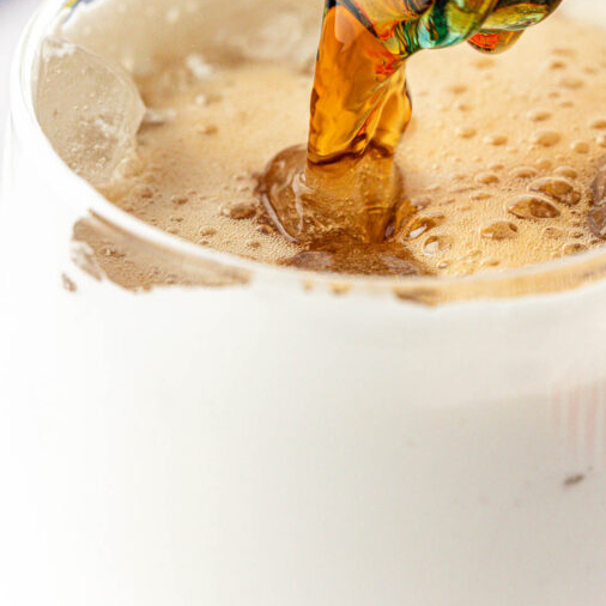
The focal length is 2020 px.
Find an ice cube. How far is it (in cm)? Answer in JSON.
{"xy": [86, 109], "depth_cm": 25.1}
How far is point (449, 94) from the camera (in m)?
0.272
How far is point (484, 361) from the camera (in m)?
0.192
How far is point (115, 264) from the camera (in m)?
0.198
